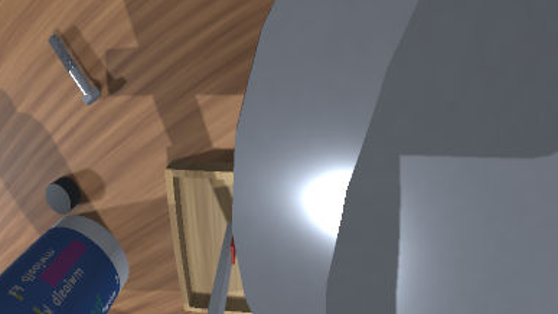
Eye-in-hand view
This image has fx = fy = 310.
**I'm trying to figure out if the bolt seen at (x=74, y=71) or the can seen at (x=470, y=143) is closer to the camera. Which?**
the can

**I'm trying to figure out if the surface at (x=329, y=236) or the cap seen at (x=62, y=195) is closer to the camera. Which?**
the surface at (x=329, y=236)

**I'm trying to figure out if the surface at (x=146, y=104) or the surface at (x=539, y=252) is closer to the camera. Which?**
the surface at (x=539, y=252)

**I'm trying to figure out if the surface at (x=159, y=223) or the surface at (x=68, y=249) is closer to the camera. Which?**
the surface at (x=68, y=249)

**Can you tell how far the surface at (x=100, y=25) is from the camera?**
12.9 cm

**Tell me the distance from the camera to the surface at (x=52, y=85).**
13.8 cm

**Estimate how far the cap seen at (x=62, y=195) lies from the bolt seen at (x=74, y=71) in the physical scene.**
6.9 cm

